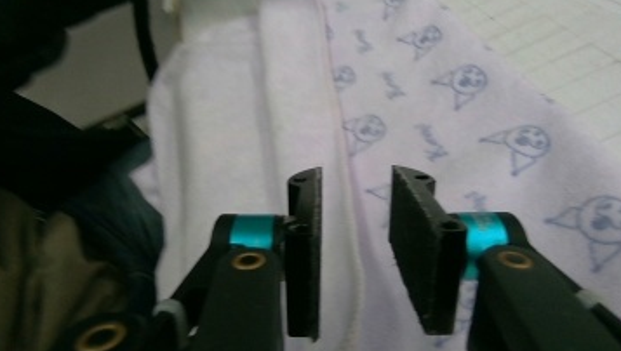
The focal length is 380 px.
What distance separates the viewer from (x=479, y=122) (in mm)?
192

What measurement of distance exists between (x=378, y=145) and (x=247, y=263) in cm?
14.5

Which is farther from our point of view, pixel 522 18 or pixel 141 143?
pixel 141 143

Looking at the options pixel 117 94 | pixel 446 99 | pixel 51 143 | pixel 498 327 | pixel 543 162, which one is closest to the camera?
pixel 498 327

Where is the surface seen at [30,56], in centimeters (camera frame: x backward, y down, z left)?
(-38.0, -11.8, 27.7)

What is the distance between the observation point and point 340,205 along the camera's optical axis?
18.8cm

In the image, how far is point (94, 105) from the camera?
5.074 feet

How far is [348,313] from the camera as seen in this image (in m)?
0.153

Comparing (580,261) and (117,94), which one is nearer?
(580,261)

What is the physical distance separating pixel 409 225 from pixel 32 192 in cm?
42.1

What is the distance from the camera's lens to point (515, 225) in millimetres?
80

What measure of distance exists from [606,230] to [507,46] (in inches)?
4.96

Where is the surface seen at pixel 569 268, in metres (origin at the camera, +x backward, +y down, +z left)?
(-0.138, 0.035, -0.097)

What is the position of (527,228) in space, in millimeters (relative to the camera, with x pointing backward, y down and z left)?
(-152, 22, -89)

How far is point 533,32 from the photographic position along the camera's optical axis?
0.222 meters

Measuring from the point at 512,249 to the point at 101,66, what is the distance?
201.3 centimetres

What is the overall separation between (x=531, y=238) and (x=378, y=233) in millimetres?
62

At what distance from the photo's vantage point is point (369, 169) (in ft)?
0.644

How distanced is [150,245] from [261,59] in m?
0.207

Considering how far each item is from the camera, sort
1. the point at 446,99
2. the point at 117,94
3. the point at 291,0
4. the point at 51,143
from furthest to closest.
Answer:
the point at 117,94
the point at 51,143
the point at 291,0
the point at 446,99

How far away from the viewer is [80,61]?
1853mm

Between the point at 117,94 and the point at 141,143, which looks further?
the point at 117,94

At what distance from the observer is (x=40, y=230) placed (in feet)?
1.105
